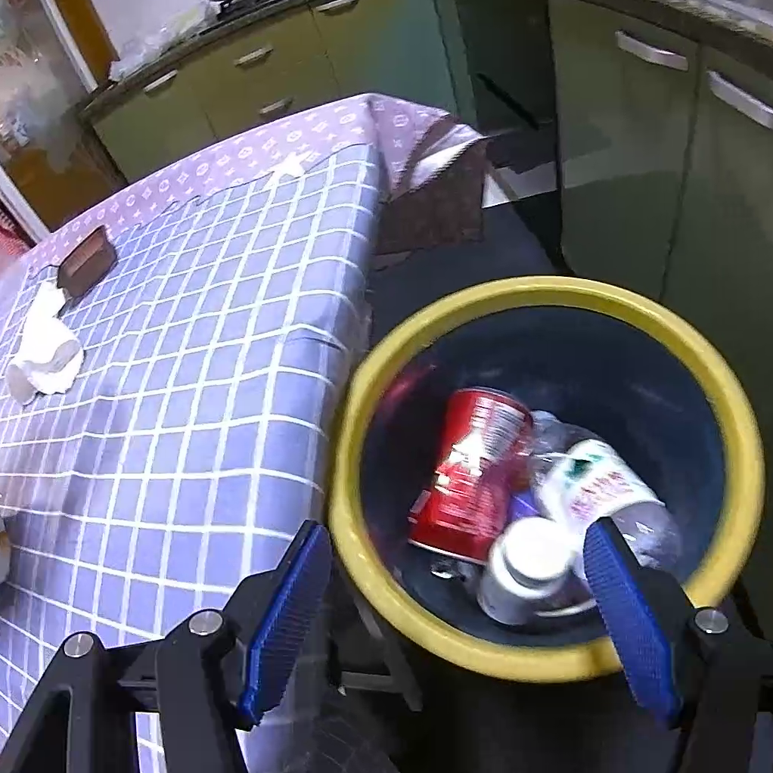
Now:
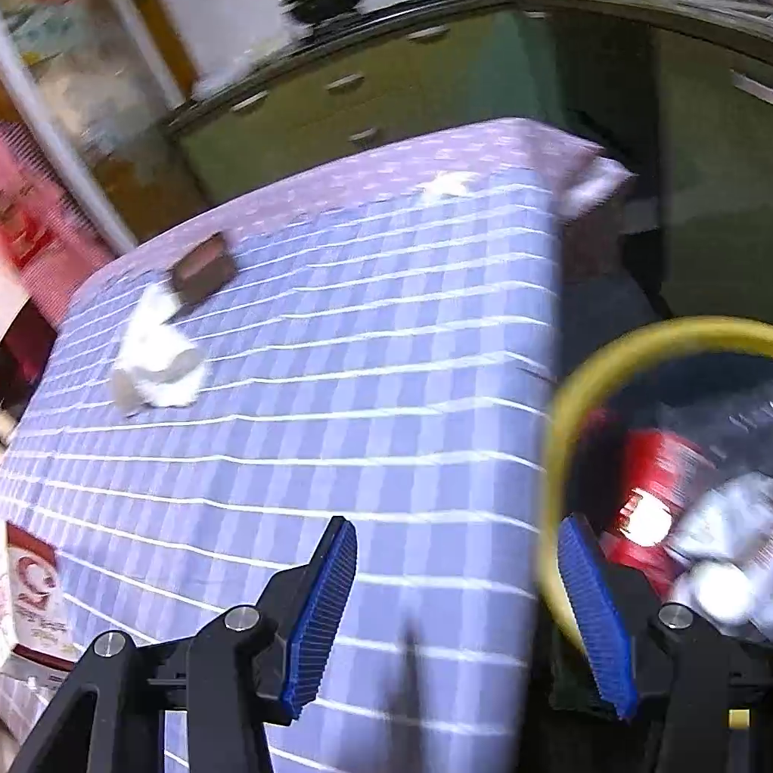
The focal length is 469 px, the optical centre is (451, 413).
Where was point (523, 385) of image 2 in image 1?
[310, 352]
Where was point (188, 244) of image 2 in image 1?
[77, 239]
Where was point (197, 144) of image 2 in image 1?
[111, 126]
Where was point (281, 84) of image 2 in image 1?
[192, 62]
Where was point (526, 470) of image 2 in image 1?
[303, 429]
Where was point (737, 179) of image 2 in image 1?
[623, 138]
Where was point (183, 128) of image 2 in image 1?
[98, 111]
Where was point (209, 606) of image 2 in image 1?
[78, 563]
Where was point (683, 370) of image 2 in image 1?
[502, 329]
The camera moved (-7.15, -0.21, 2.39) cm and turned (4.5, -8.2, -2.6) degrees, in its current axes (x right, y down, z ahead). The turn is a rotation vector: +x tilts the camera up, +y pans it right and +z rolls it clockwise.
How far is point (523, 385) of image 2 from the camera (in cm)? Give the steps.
In image 1: (310, 352)
Lens distortion: small
With the camera's turn undone = (310, 352) rotated by (-4.5, 8.2, 2.6) degrees = (383, 386)
Disparity in x = 383 - 523 = -140 px
Pixels from centre = 383 - 451 = -68 px
Depth = (focal length · move right - pixels from centre · move ahead) / disparity = (469 · (-7.15) - (-68) · 2.39) / (-140) = (-3353.35 - (-162.52)) / (-140) = -3190.83 / (-140) = 22.8 cm
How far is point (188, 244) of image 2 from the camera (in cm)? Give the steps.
In image 1: (77, 239)
Lens distortion: too large to triangulate
Depth ≈ 43.7 cm
